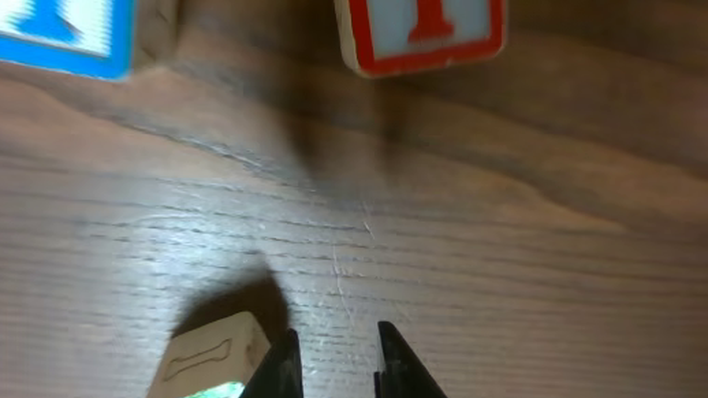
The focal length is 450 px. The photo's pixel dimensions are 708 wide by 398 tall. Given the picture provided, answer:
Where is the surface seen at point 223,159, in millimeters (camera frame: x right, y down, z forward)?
(-36, -11, 120)

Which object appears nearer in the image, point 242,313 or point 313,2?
point 313,2

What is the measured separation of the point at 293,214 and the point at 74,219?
6.2 cm

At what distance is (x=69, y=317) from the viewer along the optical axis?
13.1 cm

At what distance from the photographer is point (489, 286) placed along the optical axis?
0.470 ft

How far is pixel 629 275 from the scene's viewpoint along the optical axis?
14.8 centimetres

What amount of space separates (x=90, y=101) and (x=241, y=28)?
1.72 inches

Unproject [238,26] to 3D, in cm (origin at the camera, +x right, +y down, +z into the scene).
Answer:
(-2.9, -4.3, 10.9)

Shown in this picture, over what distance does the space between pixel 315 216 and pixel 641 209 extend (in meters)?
0.099

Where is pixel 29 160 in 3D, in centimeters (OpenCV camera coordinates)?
(-8.8, -1.0, 11.4)

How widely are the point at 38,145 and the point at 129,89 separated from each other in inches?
1.17

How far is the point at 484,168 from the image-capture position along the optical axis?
0.129 metres

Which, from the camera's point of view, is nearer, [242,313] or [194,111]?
[194,111]

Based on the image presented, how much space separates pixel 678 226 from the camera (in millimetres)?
143

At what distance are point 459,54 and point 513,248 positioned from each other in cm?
7.3

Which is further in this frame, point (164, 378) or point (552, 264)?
point (552, 264)

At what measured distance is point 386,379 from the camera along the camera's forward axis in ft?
0.236

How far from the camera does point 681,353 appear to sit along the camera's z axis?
6.35 inches

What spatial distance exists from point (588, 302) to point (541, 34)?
3.45 inches

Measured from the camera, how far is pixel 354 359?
5.81 inches

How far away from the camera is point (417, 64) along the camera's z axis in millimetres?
87
